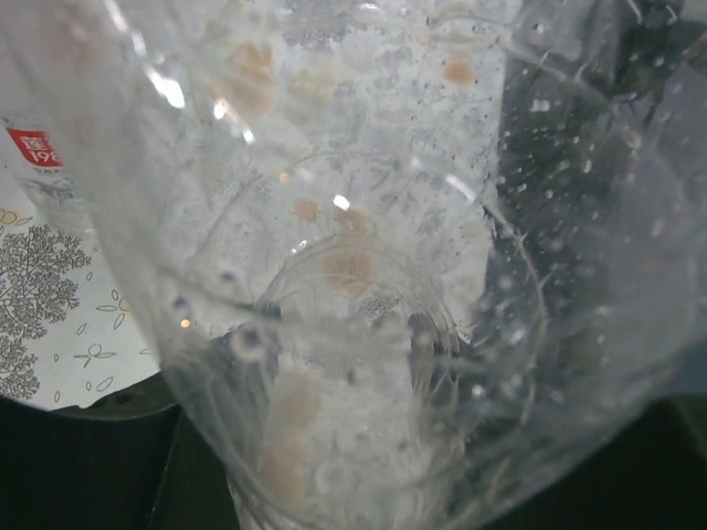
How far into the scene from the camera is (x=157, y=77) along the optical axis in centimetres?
37.9

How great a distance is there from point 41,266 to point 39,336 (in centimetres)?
4.3

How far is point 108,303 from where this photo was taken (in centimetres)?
25.9

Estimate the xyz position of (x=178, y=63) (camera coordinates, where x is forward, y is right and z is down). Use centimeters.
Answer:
(38.2, -14.8, -18.3)

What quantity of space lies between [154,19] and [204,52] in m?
0.055

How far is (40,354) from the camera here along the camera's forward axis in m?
0.238

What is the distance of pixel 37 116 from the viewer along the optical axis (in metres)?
0.173

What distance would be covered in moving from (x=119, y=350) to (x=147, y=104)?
23.0 centimetres

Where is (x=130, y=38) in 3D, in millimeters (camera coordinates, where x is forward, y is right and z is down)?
(380, -190, -205)

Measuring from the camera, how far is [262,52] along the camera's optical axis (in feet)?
1.258

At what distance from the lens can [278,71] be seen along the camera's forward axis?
0.381m

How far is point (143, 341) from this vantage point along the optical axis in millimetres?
257

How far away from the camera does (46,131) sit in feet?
0.592

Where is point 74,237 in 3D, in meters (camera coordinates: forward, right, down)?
(0.264, -0.166, -0.019)

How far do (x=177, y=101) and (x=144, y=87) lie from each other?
0.107 ft

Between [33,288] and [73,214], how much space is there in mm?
54

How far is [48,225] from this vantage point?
0.873 ft
